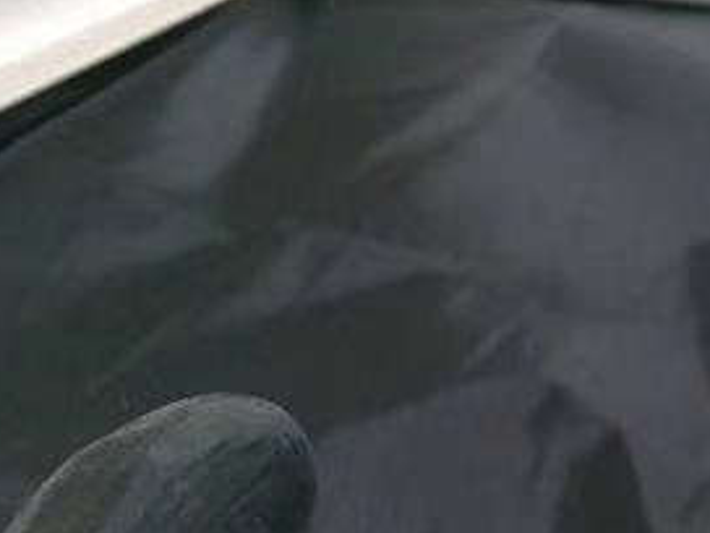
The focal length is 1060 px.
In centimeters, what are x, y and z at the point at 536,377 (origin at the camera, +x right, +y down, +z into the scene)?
(4.8, 2.9, 27.8)

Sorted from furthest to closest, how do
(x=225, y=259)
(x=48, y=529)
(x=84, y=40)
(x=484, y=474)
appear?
(x=84, y=40), (x=225, y=259), (x=484, y=474), (x=48, y=529)

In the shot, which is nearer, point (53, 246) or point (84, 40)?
point (53, 246)

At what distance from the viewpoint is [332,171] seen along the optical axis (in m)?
0.407

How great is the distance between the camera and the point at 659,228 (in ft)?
1.140

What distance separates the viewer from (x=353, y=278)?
33.5cm

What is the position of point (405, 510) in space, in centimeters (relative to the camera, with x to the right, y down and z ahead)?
(1.2, 5.5, 24.0)

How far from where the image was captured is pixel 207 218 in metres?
0.381

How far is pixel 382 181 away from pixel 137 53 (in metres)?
0.198

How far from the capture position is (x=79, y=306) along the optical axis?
0.335 meters

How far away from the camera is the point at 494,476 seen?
0.246 m

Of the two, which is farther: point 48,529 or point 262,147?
point 262,147

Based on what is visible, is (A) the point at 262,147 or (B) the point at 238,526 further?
(A) the point at 262,147

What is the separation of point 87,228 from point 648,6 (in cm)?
32.1

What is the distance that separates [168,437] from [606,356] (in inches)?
8.49

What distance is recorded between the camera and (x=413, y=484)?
0.247 meters

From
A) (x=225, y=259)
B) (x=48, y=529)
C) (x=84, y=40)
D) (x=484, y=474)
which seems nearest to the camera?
(x=48, y=529)

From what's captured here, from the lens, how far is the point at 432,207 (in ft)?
1.229

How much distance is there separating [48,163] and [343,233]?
13.4 cm

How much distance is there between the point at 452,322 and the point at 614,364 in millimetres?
51

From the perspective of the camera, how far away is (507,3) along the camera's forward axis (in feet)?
1.886

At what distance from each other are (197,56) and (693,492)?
370mm

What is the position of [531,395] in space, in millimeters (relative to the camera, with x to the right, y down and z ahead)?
(46, 34, 272)
